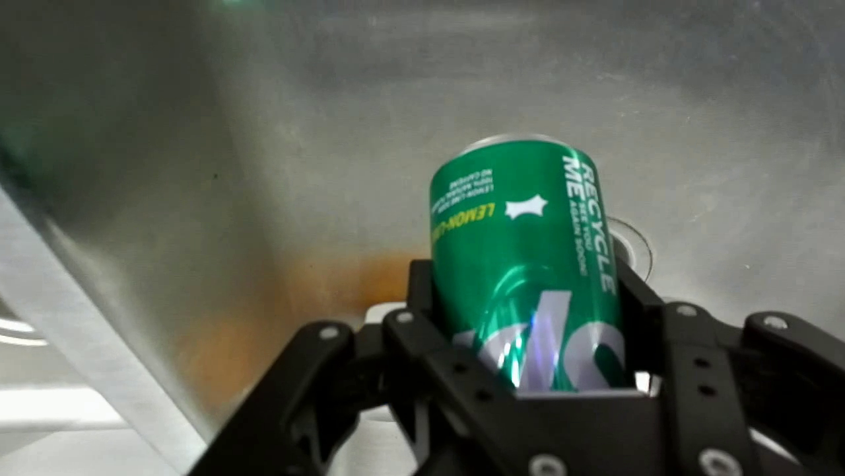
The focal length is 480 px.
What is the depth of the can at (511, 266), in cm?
14.0
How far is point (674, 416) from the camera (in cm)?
8.0
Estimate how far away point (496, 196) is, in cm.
13.9
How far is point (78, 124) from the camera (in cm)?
11.4
